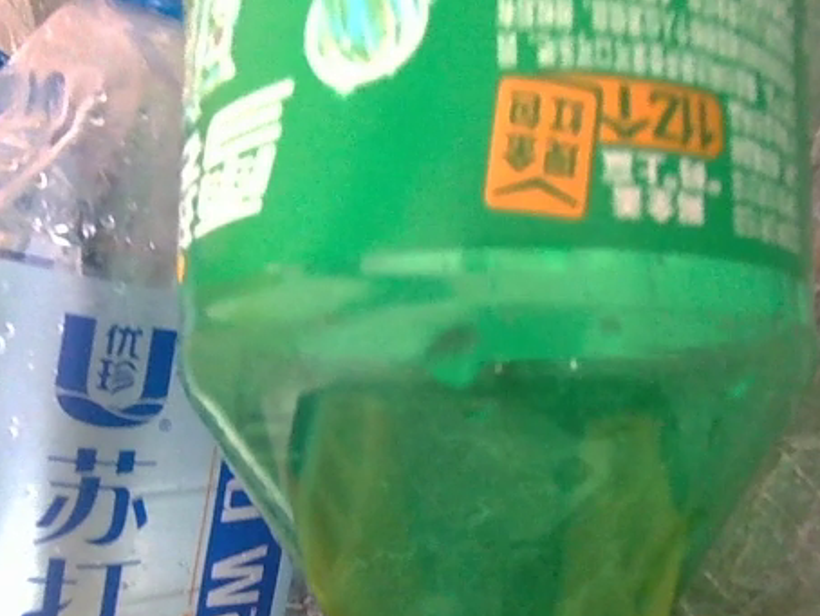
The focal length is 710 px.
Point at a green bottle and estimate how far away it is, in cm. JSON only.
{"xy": [488, 340], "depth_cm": 6.0}
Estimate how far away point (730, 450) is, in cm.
6.8
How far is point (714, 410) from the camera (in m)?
0.065
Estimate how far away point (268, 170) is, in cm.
6.4
